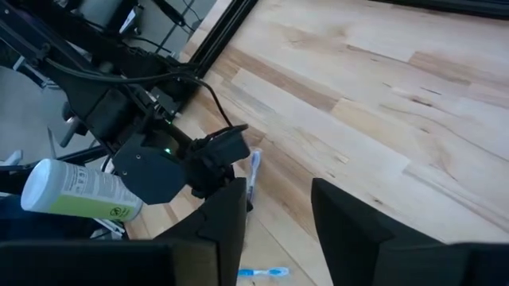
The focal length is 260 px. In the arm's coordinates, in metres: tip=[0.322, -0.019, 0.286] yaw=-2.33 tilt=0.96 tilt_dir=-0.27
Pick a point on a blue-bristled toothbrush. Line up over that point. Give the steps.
Blue-bristled toothbrush: pixel (278, 271)
Where the gripper would land: (390, 242)
Gap right in the image ≈ -0.159 m
Gap up in the image ≈ -0.033 m
Image right, in the arm's axes = (cos(yaw), sin(yaw)) = (cos(-2.33), sin(-2.33)) = (-0.688, -0.725)
Image up, in the arm's axes = (-sin(yaw), cos(yaw)) = (0.725, -0.688)
Move = gap right × image right + gap up × image up = -0.159 × (-0.688, -0.725) + (-0.033) × (0.725, -0.688) = (0.085, 0.138) m
Goal = tip + move = (0.322, -0.019) + (0.085, 0.138) = (0.407, 0.119) m
Length of the move = √(0.085² + 0.138²) = 0.162 m
Lined up to begin with (within 0.02 m)? 0.162 ≥ 0.02, so no
